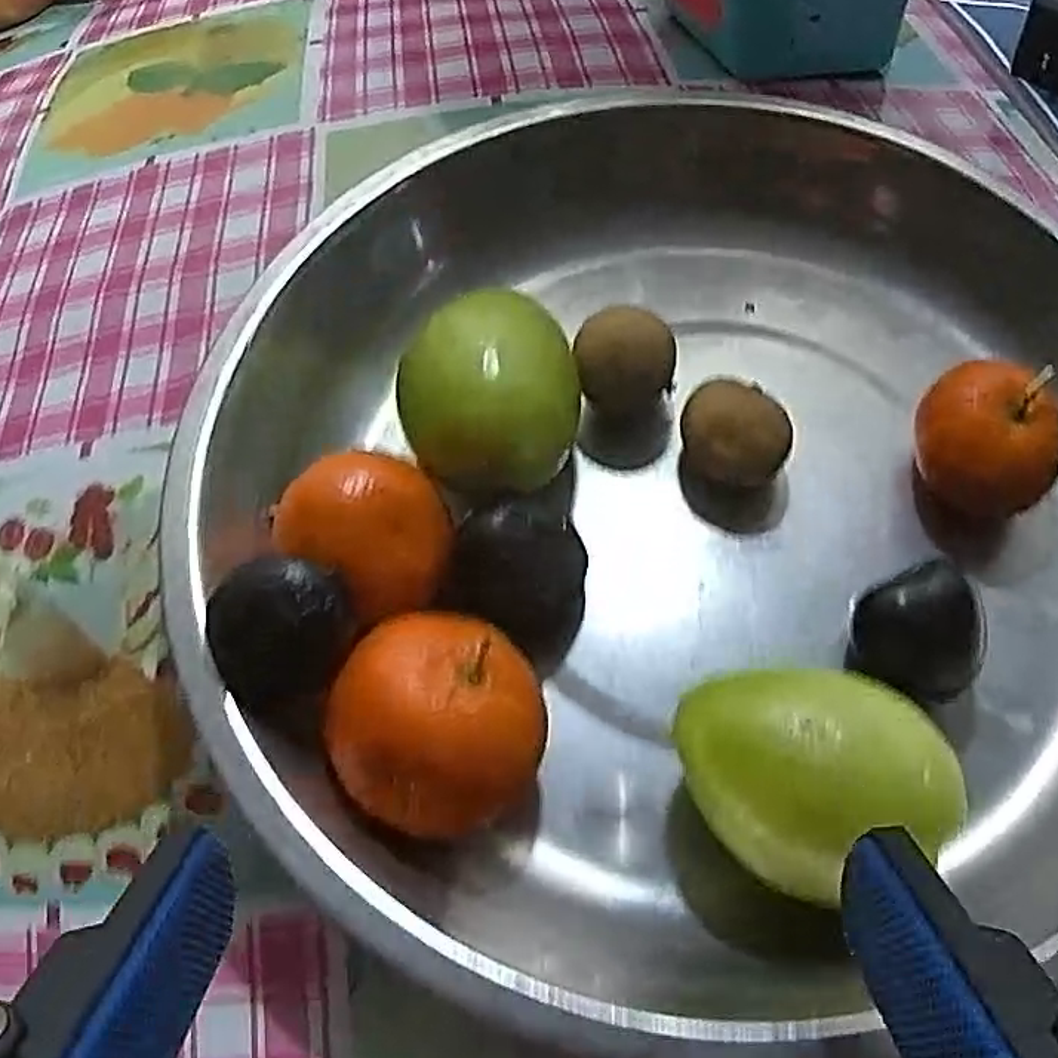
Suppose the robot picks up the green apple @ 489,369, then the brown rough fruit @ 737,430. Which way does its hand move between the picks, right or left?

Right

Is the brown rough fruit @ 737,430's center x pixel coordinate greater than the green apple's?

Yes

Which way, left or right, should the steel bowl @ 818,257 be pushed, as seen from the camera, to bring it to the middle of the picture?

Left

